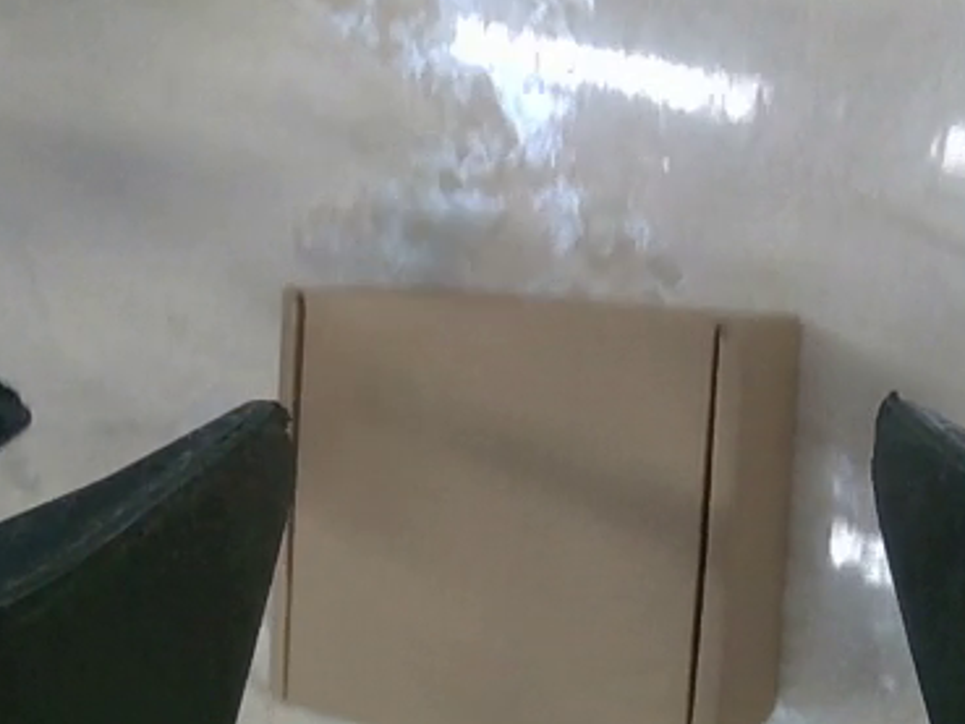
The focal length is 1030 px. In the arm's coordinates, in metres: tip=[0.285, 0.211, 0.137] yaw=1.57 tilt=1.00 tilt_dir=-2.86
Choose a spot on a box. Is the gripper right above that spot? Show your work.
Box: pixel (532, 581)
Spot straight below the gripper: (703, 405)
Offset right in the picture ≈ -0.039 m
Offset up in the picture ≈ -0.038 m
Picture right, in the arm's axes = (cos(yaw), sin(yaw)) = (cos(1.57), sin(1.57)) = (0.001, 1.000)
Picture up, in the arm's axes = (-sin(yaw), cos(yaw)) = (-1.000, 0.001)
Move = offset right · picture right + offset up · picture up = -0.039 · (0.001, 1.000) + (-0.038) · (-1.000, 0.001) = (0.038, -0.039) m
Goal = tip + move = (0.285, 0.211) + (0.038, -0.039) = (0.323, 0.172) m
Distance to move = √(0.038² + (-0.039)²) = 0.054 m
Lined up (within 0.02 m)? 0.054 ≥ 0.02, so no
